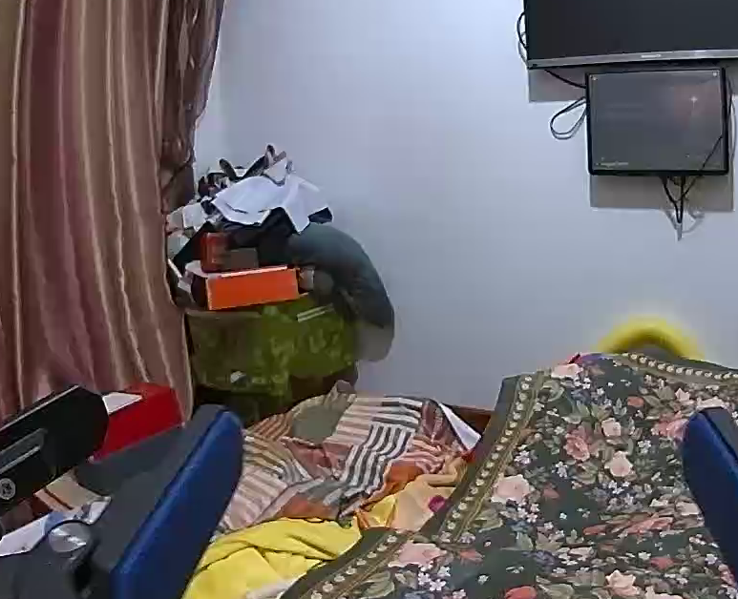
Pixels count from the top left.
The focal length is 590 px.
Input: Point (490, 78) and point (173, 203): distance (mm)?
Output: 1281 millimeters
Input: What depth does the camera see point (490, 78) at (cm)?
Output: 167.3 centimeters
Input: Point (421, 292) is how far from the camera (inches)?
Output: 76.7 inches
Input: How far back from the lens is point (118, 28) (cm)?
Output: 181.3 centimeters
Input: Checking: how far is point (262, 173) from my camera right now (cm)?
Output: 194.6 centimeters
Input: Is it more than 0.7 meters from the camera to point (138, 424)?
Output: yep
